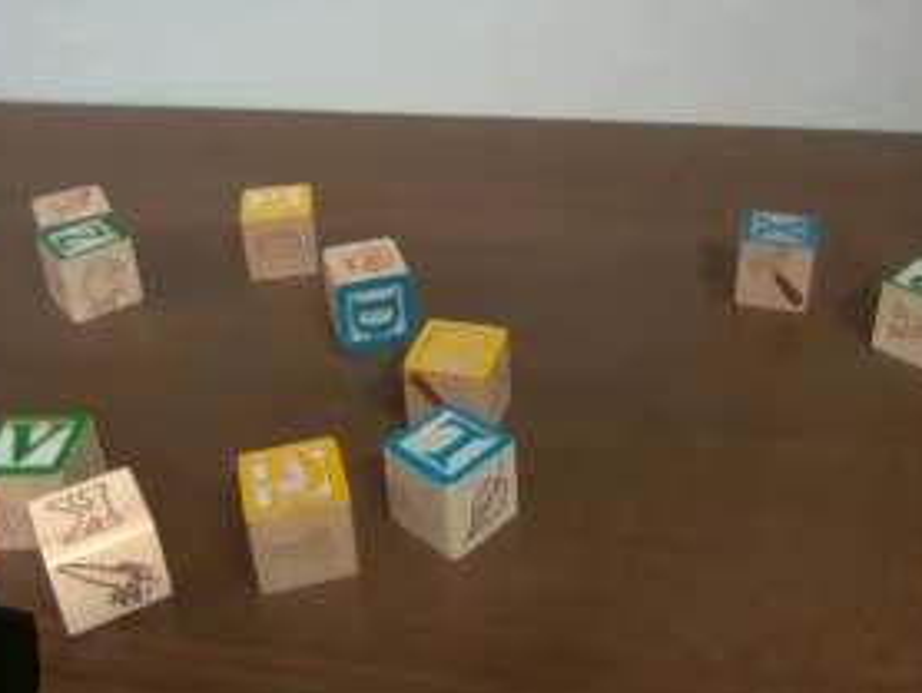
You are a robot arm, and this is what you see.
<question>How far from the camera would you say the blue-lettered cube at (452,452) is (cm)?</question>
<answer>approximately 33.2 cm</answer>
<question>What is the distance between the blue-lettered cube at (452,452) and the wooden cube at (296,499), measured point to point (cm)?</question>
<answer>approximately 4.9 cm</answer>
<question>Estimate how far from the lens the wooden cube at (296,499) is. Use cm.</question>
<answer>approximately 31.3 cm</answer>
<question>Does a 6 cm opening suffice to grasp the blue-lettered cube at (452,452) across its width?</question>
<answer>yes</answer>
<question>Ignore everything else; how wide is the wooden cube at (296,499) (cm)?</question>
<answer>approximately 3.0 cm</answer>
